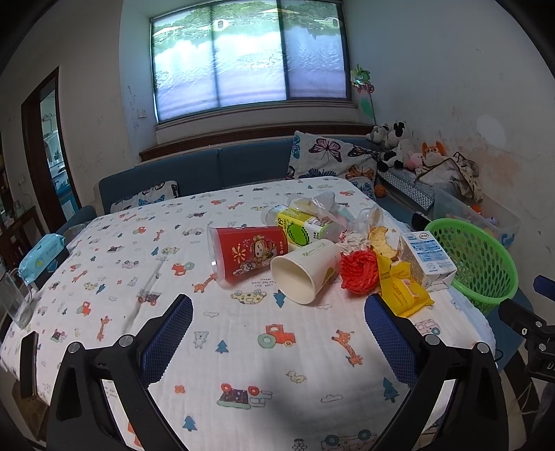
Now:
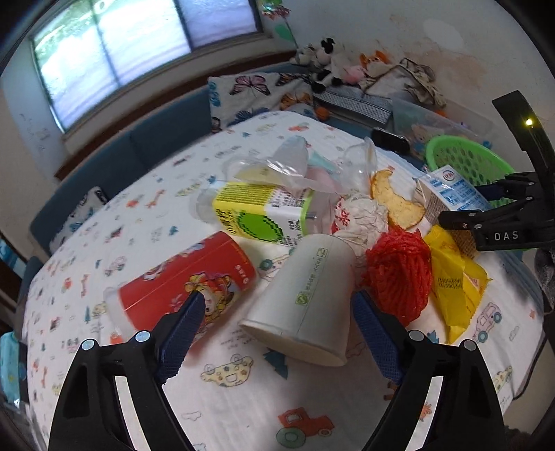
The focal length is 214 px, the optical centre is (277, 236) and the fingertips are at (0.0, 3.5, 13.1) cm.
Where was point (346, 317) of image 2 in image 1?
[322, 271]
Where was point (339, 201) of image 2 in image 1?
[343, 231]
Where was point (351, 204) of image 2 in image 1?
[349, 234]
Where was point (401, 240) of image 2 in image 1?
[366, 252]
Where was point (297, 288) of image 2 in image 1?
[304, 251]
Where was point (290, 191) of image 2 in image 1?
[319, 218]
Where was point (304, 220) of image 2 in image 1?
[321, 233]
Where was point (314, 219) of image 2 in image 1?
[326, 234]
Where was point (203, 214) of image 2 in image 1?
[269, 221]
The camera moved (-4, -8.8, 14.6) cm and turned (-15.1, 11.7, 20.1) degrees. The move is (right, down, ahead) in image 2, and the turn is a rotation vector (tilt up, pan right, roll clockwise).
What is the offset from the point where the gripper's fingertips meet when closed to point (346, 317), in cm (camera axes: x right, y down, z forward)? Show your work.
Same point in image 1: (322, 271)
Lens distortion: small
Corrected for the turn = (322, 271) rotated by (15.1, -11.7, -20.1) degrees = (278, 205)
Disparity in y = 205 - 317 = -112 px
Pixels from centre = 205 - 236 = -31 px
Depth = (focal length * move down - pixels from centre * move ahead) / disparity = (214 * (-8.8) - (-31) * 14.6) / (-112) = (-1883.2 - (-452.6)) / (-112) = -1430.6 / (-112) = 12.8 cm
Right of the camera ~ 4.5 cm
Down from the camera ~ 5.3 cm
Offset = (right, down, depth) - fingertips = (4.5, 5.3, 12.8) - (0.0, 3.5, 13.1) = (4.5, 1.8, -0.3) cm
Would the fingertips close on that exact spot? maybe
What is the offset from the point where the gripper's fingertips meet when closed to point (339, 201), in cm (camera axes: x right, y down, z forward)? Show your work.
Same point in image 1: (343, 231)
Lens distortion: small
Corrected for the turn = (343, 231) rotated by (15.1, -11.7, -20.1) degrees = (285, 160)
Disparity in x = 285 - 339 = -54 px
Pixels from centre = 285 - 277 = 8 px
Depth = (focal length * move right - pixels from centre * move ahead) / disparity = (214 * (-4) - 8 * 14.6) / (-54) = (-856 - 116.8) / (-54) = -972.8 / (-54) = 18.0 cm
Right of the camera ~ 5.5 cm
Down from the camera ~ -3.0 cm
Offset = (right, down, depth) - fingertips = (5.5, -3.0, 18.0) - (0.0, 3.5, 13.1) = (5.5, -6.5, 4.9) cm
Would the fingertips close on that exact spot? no
